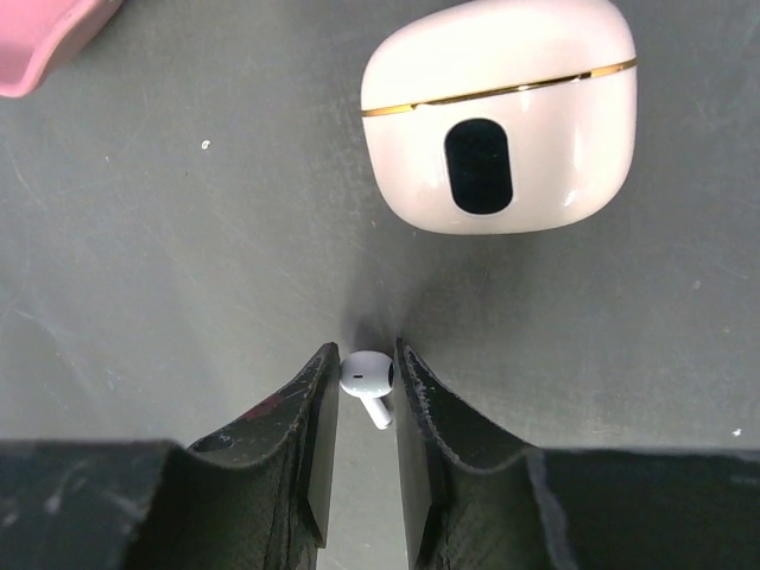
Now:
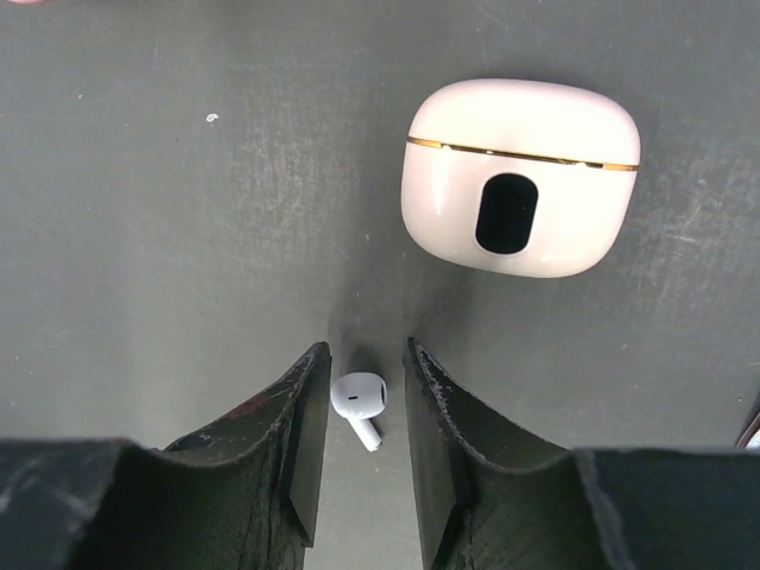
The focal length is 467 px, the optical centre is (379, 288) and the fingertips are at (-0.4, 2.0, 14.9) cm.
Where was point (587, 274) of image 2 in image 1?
[621, 208]
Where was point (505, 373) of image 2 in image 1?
[558, 339]
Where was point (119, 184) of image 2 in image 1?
[158, 227]
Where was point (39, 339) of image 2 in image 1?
[148, 372]
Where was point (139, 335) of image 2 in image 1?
[215, 357]
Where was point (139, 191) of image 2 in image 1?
[174, 229]
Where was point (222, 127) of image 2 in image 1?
[217, 151]
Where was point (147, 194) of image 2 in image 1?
[181, 229]
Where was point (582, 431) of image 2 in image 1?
[670, 392]
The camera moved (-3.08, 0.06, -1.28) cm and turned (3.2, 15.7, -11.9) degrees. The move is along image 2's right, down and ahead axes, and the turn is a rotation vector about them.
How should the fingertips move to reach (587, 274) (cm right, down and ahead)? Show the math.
In image 1: (621, 208)
Lens distortion: small
Corrected for the turn = (621, 208) rotated by (-3.2, -15.7, 11.9) degrees = (483, 275)
Parallax in x = 483 − 587 = -104 px
Pixels from centre = 483 − 379 = 104 px
Depth = (focal length × move right − pixels from centre × move ahead) ÷ parallax = (467 × (-3.08) − 104 × (-1.28)) ÷ (-104) = (-1438.36 − (-133.12)) ÷ (-104) = -1305.24 ÷ (-104) = 12.6 cm
Right of the camera = (x − centre x) × depth ÷ focal length = (587 − 379) × 12.6 ÷ 467 = 5.6 cm
Down from the camera = (y − centre y) × depth ÷ focal length = (274 − 288) × 12.6 ÷ 467 = -0.4 cm
From the fingertips = (right, down, depth) − fingertips = (5.6, -0.4, 12.6) − (-0.4, 2.0, 14.9) = (6.0, -2.4, -2.3) cm
Is that point where the fingertips would close? no
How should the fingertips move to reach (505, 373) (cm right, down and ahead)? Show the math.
In image 1: (558, 339)
Lens distortion: small
Corrected for the turn = (558, 339) rotated by (-3.2, -15.7, 11.9) degrees = (408, 383)
Parallax in x = 408 − 505 = -97 px
Pixels from centre = 408 − 379 = 29 px
Depth = (focal length × move right − pixels from centre × move ahead) ÷ parallax = (467 × (-3.08) − 29 × (-1.28)) ÷ (-97) = (-1438.36 − (-37.12)) ÷ (-97) = -1401.24 ÷ (-97) = 14.4 cm
Right of the camera = (x − centre x) × depth ÷ focal length = (505 − 379) × 14.4 ÷ 467 = 3.9 cm
Down from the camera = (y − centre y) × depth ÷ focal length = (373 − 288) × 14.4 ÷ 467 = 2.6 cm
From the fingertips = (right, down, depth) − fingertips = (3.9, 2.6, 14.4) − (-0.4, 2.0, 14.9) = (4.3, 0.6, -0.5) cm
Is that point where the fingertips would close? maybe
